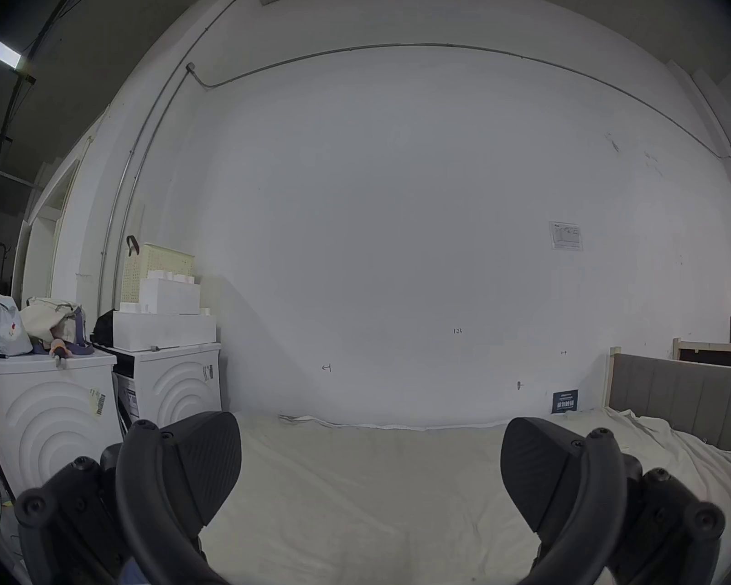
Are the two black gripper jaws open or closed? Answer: Open
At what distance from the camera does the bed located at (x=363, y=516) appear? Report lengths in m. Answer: 0.5
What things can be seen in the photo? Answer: A bed with a pale sheet, a grey headboard, two white appliances with items on top, a white wall with pipes, and two black gripper jaws.
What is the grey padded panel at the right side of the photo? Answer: A headboard
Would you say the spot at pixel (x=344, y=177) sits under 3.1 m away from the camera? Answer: yes
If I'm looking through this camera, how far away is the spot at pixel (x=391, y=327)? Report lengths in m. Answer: 1.2
